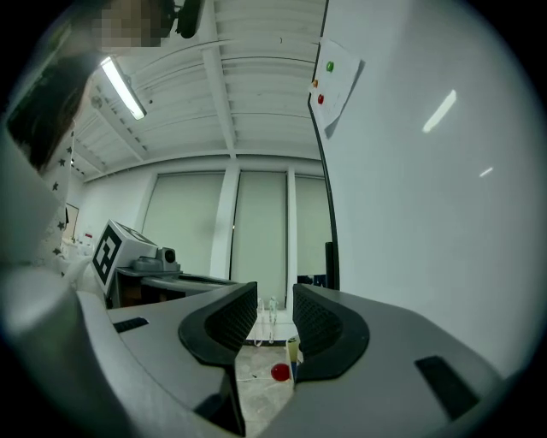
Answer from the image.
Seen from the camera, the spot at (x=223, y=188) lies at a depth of 184 cm.
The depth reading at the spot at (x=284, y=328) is 140 cm.
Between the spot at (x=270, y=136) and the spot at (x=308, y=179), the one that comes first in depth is the spot at (x=270, y=136).
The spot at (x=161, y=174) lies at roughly 197 cm from the camera.
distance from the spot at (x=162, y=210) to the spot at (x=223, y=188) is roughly 120 cm
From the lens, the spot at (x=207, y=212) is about 187 cm away.
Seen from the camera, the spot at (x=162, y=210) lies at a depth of 182 cm.
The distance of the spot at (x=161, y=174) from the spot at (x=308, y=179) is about 279 cm.
